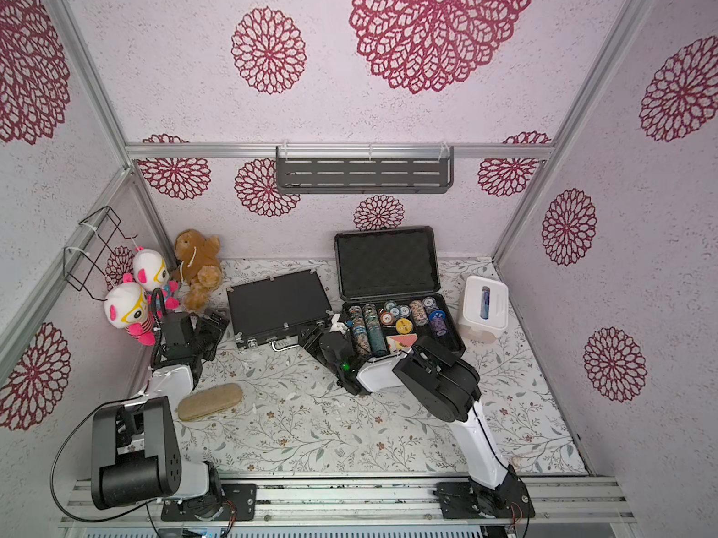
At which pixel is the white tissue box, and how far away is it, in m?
(485, 304), 1.048 m
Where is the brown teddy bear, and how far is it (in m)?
(198, 263), 1.112 m
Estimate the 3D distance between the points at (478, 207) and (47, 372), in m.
1.245
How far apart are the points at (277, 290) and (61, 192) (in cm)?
58.7
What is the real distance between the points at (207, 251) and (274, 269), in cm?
23.3
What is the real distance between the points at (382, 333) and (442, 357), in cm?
41.4
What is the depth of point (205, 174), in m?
1.020
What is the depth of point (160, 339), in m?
0.697
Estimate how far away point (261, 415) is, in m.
0.886
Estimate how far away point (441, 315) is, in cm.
102.8
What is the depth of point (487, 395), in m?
0.922
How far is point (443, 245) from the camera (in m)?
1.243
